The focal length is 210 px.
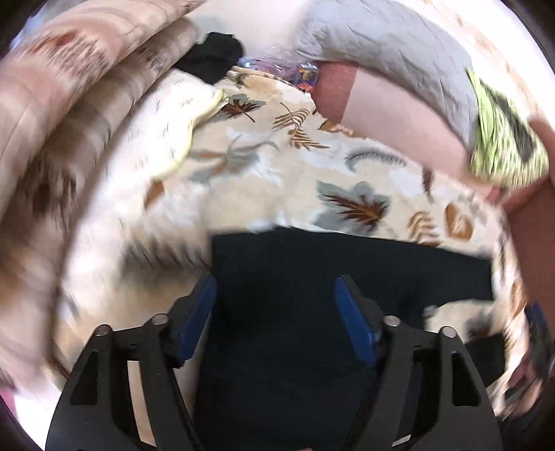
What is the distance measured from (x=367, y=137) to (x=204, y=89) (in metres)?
0.43

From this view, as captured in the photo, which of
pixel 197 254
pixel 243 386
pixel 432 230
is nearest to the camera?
pixel 243 386

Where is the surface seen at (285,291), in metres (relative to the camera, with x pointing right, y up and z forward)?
(0.011, -0.065, 0.211)

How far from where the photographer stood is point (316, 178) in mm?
344

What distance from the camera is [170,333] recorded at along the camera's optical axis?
0.07 m

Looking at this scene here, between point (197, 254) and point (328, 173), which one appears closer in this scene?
point (197, 254)

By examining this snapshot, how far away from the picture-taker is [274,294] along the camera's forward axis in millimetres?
207

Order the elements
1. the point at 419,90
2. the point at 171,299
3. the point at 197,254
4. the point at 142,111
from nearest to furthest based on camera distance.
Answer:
the point at 171,299
the point at 197,254
the point at 142,111
the point at 419,90

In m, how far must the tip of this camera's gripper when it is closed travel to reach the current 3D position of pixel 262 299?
0.08

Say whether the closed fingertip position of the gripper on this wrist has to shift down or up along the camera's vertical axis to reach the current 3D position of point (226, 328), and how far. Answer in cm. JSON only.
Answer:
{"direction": "down", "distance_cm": 6.4}

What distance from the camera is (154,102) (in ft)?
0.90

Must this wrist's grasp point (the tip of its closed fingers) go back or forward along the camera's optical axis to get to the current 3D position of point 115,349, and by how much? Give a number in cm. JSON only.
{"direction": "back", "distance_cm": 7.5}

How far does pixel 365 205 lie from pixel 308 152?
5.64 inches

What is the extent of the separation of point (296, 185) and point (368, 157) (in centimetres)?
21.7

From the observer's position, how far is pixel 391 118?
0.46m

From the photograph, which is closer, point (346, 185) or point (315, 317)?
point (315, 317)

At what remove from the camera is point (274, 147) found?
0.31 metres

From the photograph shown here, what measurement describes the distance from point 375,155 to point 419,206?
153 mm

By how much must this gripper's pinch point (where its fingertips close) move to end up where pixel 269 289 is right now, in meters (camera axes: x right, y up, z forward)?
(-0.006, -0.026, 0.076)

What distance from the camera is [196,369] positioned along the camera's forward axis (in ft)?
0.54

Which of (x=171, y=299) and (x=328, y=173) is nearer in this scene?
(x=171, y=299)

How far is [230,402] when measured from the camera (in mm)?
150

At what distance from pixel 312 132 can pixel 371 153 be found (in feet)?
0.48

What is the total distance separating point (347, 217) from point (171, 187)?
0.26m

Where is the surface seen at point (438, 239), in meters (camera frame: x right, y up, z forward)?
(0.325, -0.024, 0.334)

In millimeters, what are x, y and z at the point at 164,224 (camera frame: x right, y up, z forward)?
(-137, 4, 241)

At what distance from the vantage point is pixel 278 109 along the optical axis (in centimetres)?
43.5
